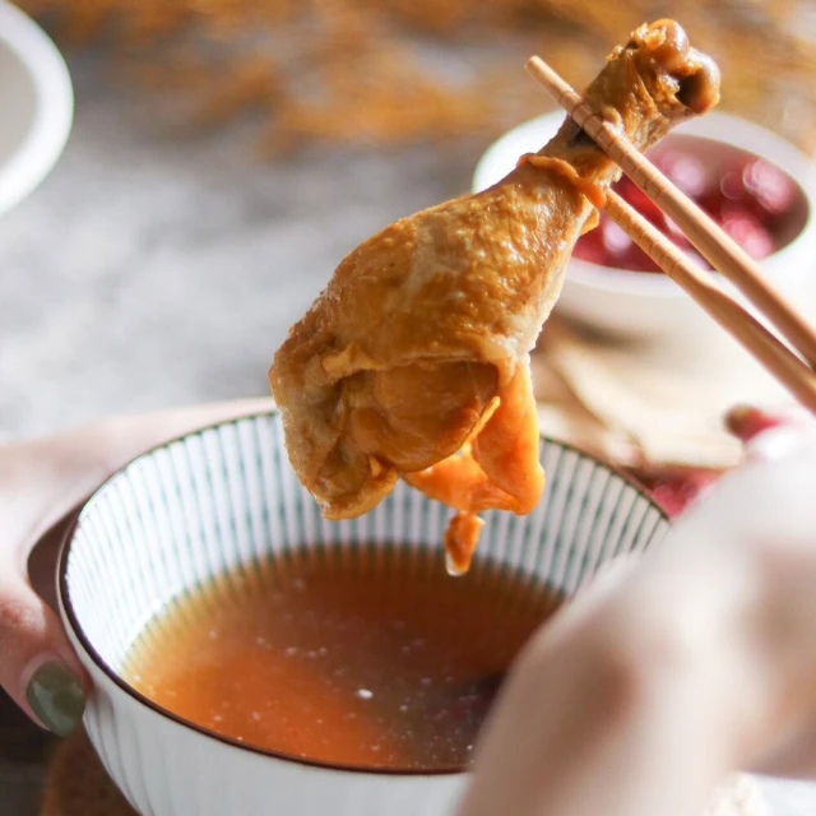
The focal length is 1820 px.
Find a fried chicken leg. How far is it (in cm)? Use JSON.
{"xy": [464, 315], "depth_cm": 38.8}
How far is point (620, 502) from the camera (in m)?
0.492
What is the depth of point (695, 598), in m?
0.301
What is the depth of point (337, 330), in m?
0.406
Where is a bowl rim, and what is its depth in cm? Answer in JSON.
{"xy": [214, 735], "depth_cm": 41.5}
